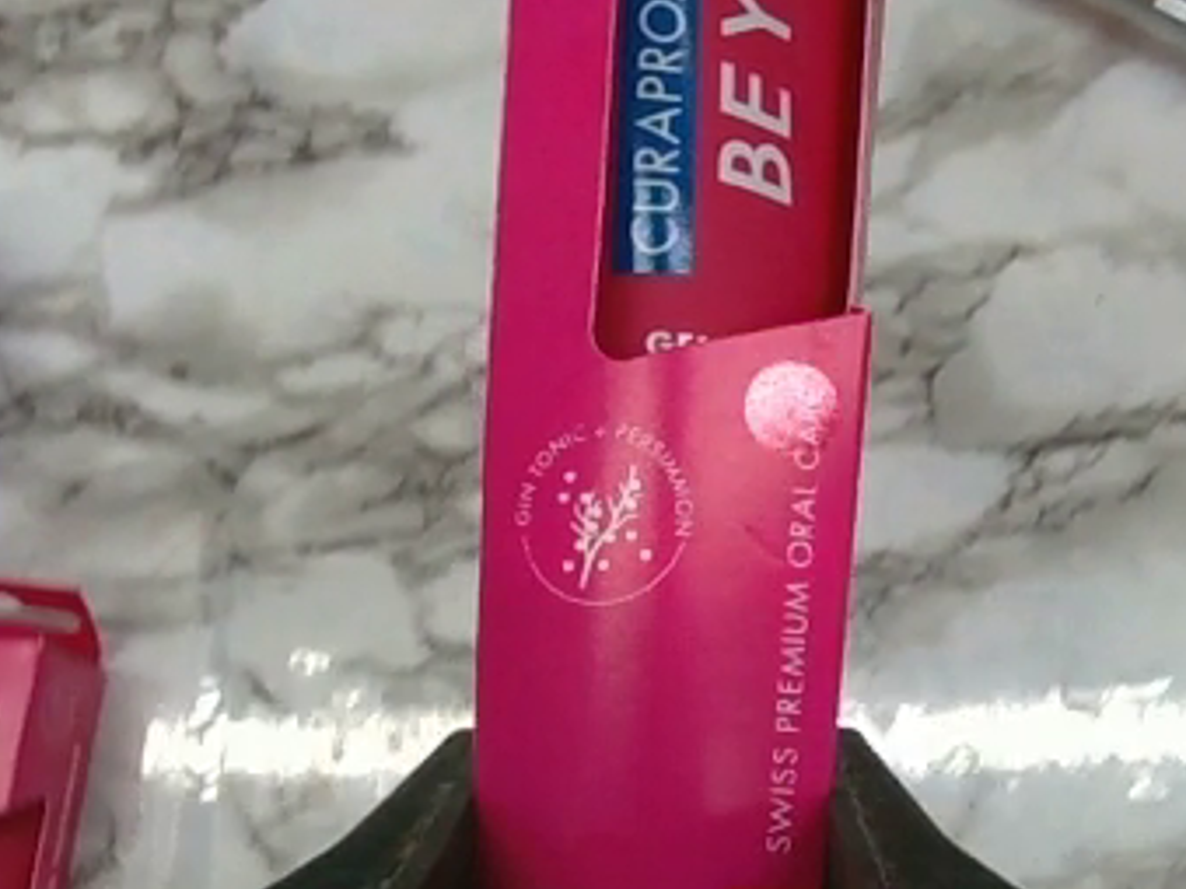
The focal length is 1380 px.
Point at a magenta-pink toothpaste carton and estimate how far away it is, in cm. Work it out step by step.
Pixel: (676, 369)
Opposite edges: (486, 364), (864, 383)
Span in the image = √((864 − 486)² + (383 − 364)²) = 378 px
Real span ≈ 3.4 cm
Depth = focal length × real span / span in the image = 1380 × 3.4 / 378 = 12.4 cm
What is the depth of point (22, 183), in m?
0.326
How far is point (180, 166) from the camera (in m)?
0.329
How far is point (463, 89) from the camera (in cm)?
33.7
